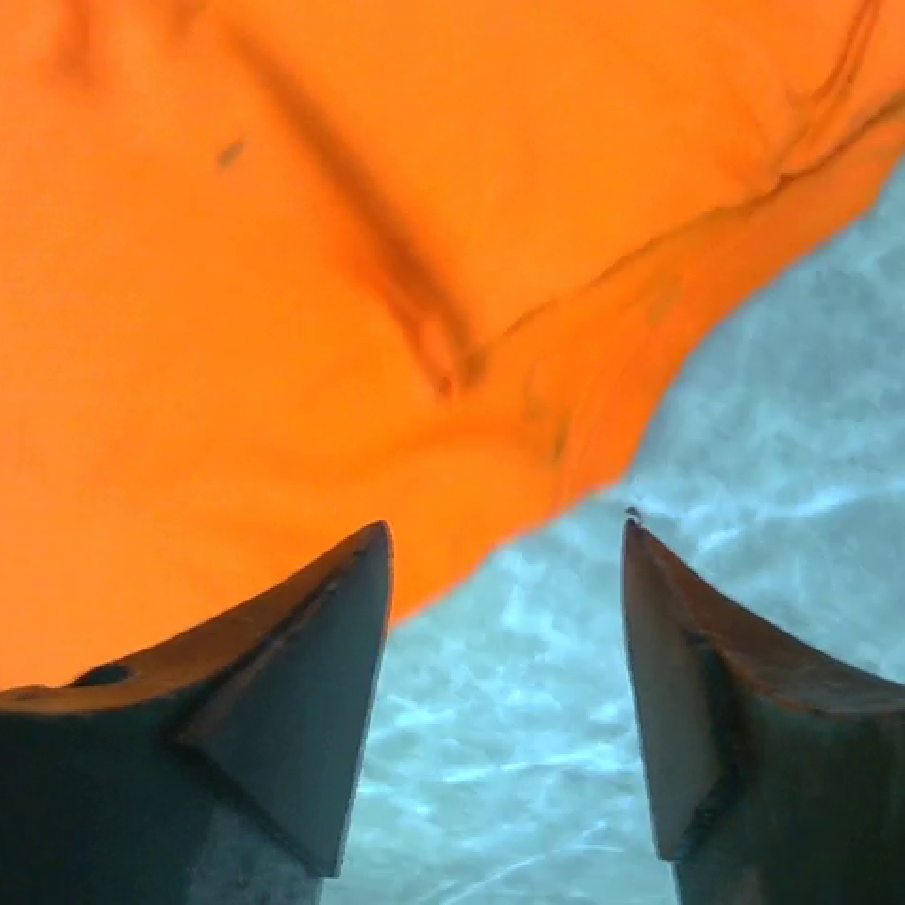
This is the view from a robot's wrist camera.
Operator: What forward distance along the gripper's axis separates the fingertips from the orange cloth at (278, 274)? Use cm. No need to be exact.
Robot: Approximately 11 cm.
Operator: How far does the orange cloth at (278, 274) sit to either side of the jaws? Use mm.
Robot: Left 76 mm.
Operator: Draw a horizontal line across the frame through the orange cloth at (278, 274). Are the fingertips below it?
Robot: Yes.
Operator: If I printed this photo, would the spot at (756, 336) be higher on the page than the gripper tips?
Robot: Yes.
